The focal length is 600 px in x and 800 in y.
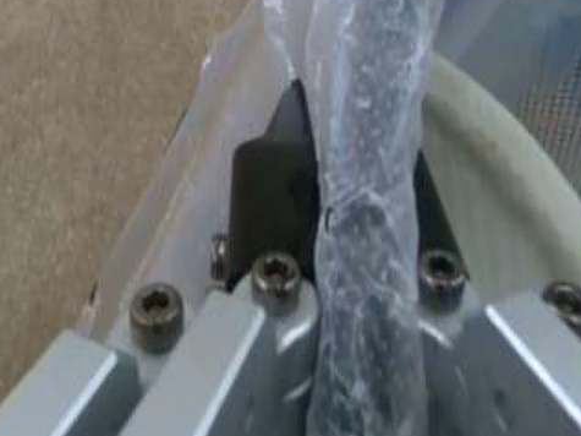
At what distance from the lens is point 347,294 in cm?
9.1

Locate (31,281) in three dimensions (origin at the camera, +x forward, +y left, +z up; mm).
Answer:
(403, 177, -32)

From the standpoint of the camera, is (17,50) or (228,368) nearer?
(228,368)

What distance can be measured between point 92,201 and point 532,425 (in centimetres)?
40.8

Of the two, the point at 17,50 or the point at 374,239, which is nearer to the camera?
the point at 374,239

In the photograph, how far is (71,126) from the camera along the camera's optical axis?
46.7 cm

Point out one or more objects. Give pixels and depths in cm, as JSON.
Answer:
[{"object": "crinkly plastic liner", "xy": [370, 180], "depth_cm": 9.5}]

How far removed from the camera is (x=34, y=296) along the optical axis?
1.312 ft

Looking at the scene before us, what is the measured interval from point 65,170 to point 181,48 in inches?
5.70

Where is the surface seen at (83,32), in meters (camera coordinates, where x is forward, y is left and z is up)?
(0.511, 0.184, 0.124)

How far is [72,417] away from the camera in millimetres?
73

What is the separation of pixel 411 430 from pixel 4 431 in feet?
0.18

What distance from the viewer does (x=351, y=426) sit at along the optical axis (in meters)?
0.09

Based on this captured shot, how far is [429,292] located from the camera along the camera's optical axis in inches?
3.71

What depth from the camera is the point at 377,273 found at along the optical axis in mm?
91

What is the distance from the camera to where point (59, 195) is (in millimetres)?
438
